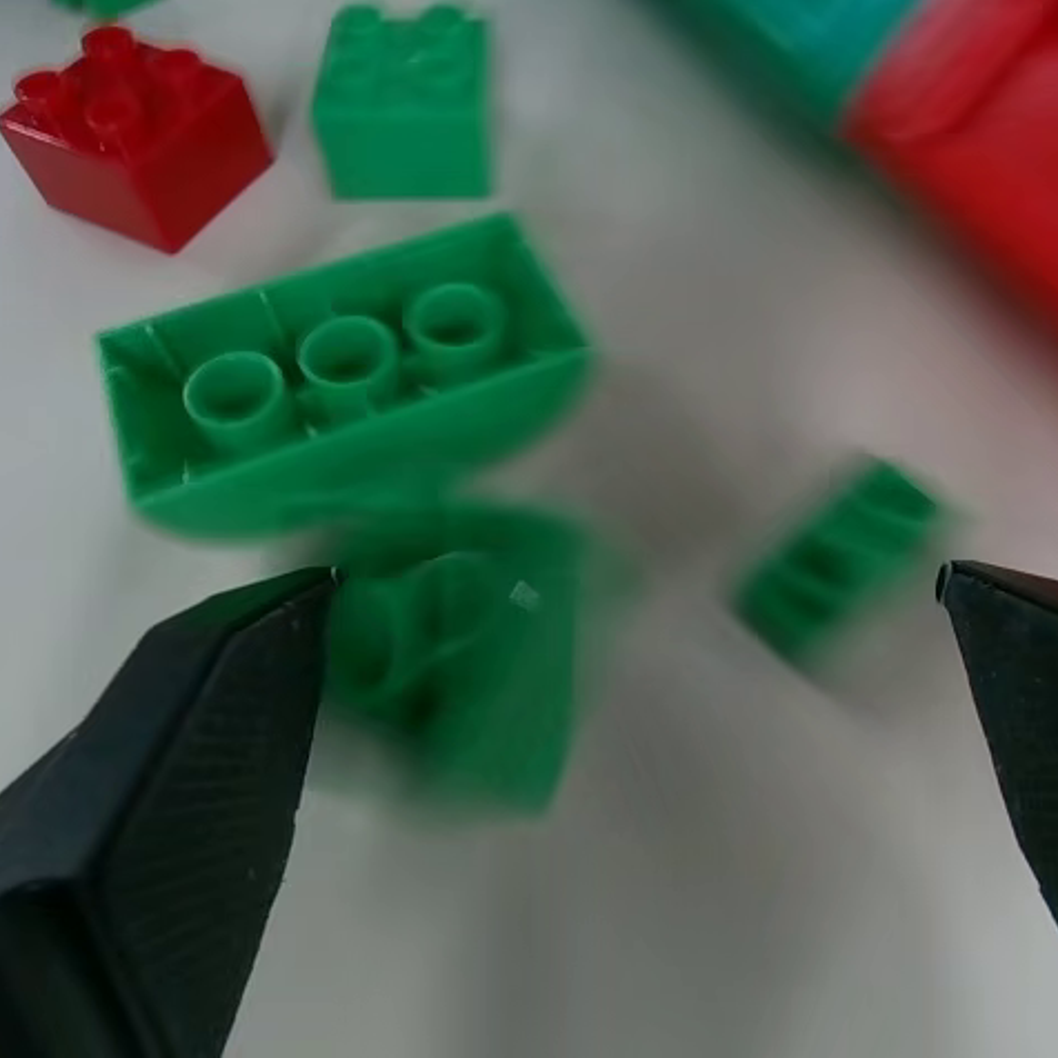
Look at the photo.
What's the camera depth reading for the red block near (x=138, y=136)? Reply in plain English. Relative to the camera, the red block near (x=138, y=136) sits at a depth of 14.6 centimeters.
For a 5 centimeters opening, is the red block near (x=138, y=136) narrow enough? yes
how wide the tiny green block near (x=870, y=534) is? Reply in plain English. The real width of the tiny green block near (x=870, y=534) is roughly 1.4 centimeters.
Give me the range from the camera to the tiny green block near (x=870, y=534). Reply in plain English. The z-distance from the camera to the tiny green block near (x=870, y=534) is 12.5 centimeters.
